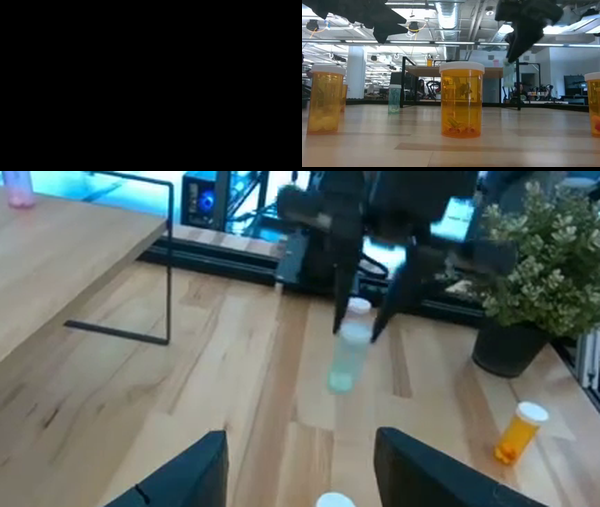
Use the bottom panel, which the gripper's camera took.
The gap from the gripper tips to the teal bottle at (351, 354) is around 0.311m.
